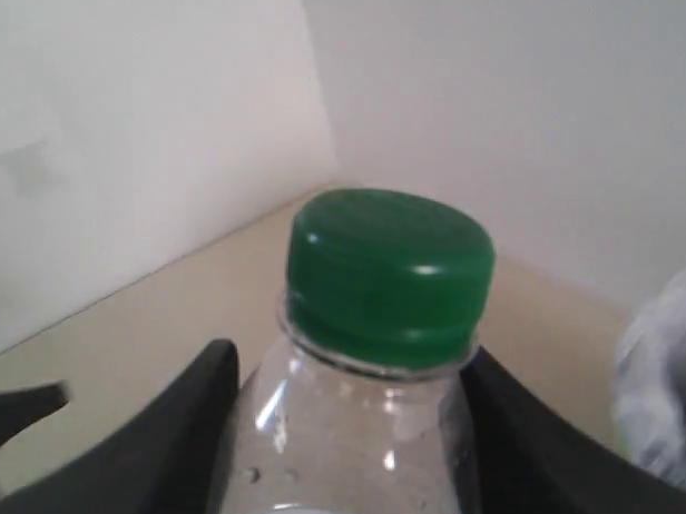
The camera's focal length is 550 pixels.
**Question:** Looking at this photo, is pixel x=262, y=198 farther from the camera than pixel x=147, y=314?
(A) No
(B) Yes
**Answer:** (B)

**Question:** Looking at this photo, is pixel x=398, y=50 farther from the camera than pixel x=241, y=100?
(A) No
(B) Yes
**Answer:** (A)

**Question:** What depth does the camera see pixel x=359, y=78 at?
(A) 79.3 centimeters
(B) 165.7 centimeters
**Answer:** (A)

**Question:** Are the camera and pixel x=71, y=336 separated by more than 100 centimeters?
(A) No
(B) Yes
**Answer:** (A)

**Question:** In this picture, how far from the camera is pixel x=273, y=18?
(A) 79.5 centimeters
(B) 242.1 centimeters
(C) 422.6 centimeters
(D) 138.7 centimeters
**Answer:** (A)

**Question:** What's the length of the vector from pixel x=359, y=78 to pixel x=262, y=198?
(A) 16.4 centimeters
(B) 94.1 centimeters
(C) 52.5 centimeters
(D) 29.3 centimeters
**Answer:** (D)

